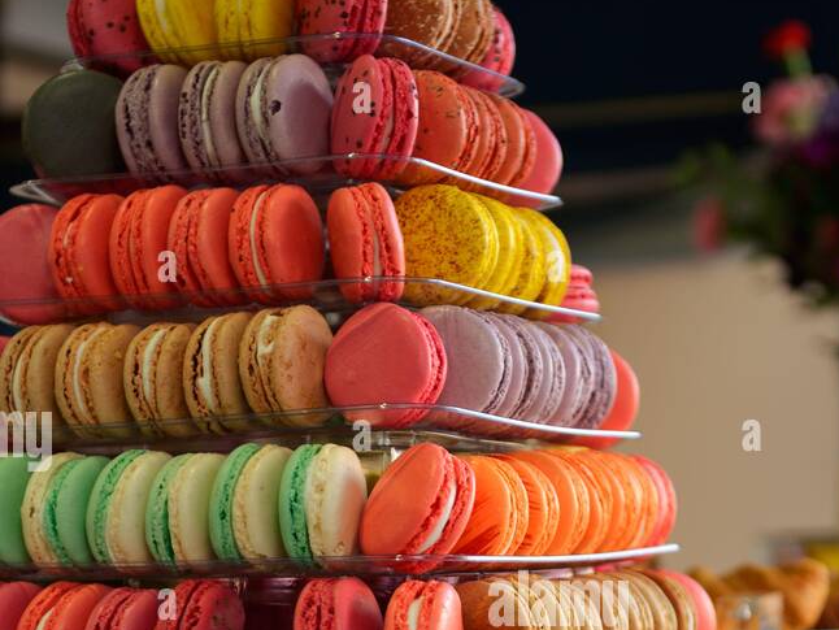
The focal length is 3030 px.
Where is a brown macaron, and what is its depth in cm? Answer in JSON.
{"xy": [287, 365], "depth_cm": 106.3}
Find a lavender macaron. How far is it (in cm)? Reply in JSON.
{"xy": [286, 114], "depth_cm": 108.0}
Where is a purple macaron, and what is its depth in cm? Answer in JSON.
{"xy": [478, 361], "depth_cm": 108.0}
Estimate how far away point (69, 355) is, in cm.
110.1
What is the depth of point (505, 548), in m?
1.086
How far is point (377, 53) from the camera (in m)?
1.105
